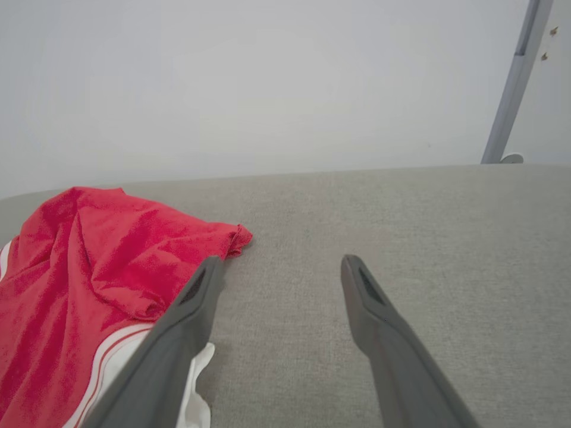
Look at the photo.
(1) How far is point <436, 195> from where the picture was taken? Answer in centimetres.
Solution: ~36.0 centimetres.
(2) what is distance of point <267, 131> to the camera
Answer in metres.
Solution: ~0.583 metres.
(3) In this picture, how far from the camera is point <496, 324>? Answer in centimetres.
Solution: ~23.0 centimetres.
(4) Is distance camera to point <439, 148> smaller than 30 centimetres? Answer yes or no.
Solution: No.
